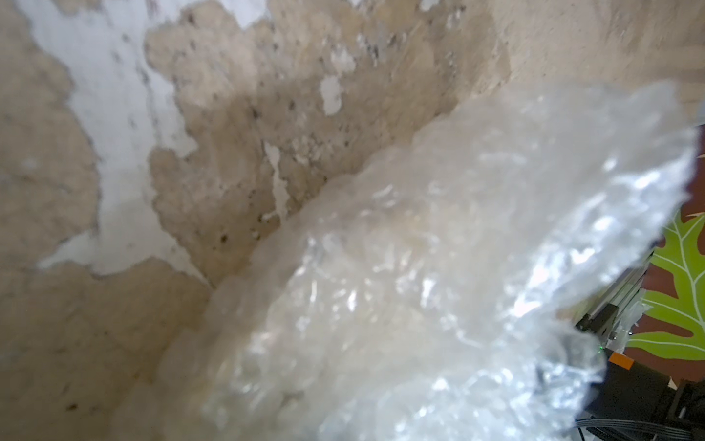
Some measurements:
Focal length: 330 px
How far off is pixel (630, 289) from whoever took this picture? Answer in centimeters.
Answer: That's 49.5 centimeters.
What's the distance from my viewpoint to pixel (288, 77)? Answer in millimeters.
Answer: 69 millimeters from the camera.
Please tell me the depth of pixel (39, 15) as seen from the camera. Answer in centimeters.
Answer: Maybe 4.3 centimeters.
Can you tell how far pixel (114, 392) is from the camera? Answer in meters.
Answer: It's roughly 0.059 meters from the lens.
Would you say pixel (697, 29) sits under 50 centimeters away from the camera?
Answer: Yes
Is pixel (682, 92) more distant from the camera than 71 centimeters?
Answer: No
